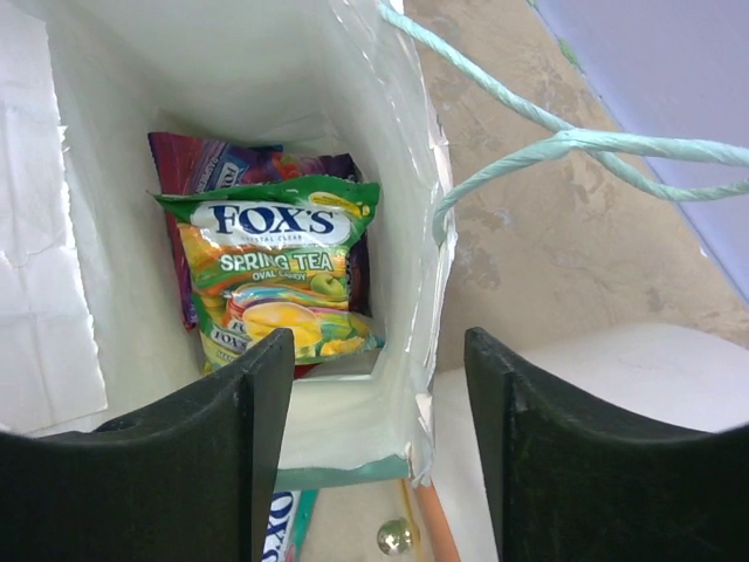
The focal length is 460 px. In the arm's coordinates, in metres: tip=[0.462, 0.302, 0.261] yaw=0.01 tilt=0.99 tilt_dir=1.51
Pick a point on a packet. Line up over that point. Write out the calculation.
Packet: at (266, 246)
Spot straight below the gripper: (355, 332)
Offset right in the image ~ -0.055 m
Offset up in the image ~ 0.053 m
Image right, in the arm's axes = (cos(yaw), sin(yaw)) = (cos(0.01), sin(0.01)) = (1.000, 0.010)
Image up, in the arm's axes = (-sin(yaw), cos(yaw)) = (-0.010, 1.000)
Move = offset right * image right + offset up * image up = -0.055 * (1.000, 0.010) + 0.053 * (-0.010, 1.000) = (-0.056, 0.052) m
Target = tip + move = (0.462, 0.302) + (-0.056, 0.052) = (0.406, 0.354) m
Length of the move = sqrt((-0.056)**2 + 0.052**2) = 0.076 m
Lined up already (within 0.02 m)? 0.076 >= 0.02, so no
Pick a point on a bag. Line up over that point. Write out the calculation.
Bag: at (313, 76)
Spot straight below the gripper: (355, 332)
Offset right in the image ~ -0.028 m
Offset up in the image ~ 0.156 m
Image right, in the arm's axes = (cos(yaw), sin(yaw)) = (cos(0.01), sin(0.01)) = (1.000, 0.010)
Image up, in the arm's axes = (-sin(yaw), cos(yaw)) = (-0.010, 1.000)
Move = offset right * image right + offset up * image up = -0.028 * (1.000, 0.010) + 0.156 * (-0.010, 1.000) = (-0.030, 0.156) m
Target = tip + move = (0.462, 0.302) + (-0.030, 0.156) = (0.432, 0.458) m
Length of the move = sqrt((-0.030)**2 + 0.156**2) = 0.159 m
Lined up already (within 0.02 m)? 0.159 >= 0.02, so no
